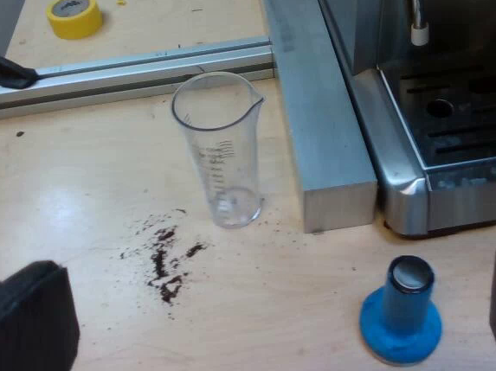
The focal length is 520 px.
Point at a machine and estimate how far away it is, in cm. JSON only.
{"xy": [455, 129], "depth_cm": 37.1}
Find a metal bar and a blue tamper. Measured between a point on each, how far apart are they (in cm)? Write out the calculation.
Metal bar: pixel (321, 129), depth ≈ 38.9 cm
Blue tamper: pixel (400, 310), depth ≈ 29.6 cm
Offset across the image ≈ 11.6 cm
Depth offset = 38.9 − 29.6 = 9.3 cm
Total distance = √(offset across the image² + depth offset²) = √(11.6² + 9.3²) = 14.9 cm
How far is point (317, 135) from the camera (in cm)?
38.6
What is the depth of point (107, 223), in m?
0.416
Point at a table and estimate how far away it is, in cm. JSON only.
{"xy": [71, 198], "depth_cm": 43.5}
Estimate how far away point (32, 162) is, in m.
0.466
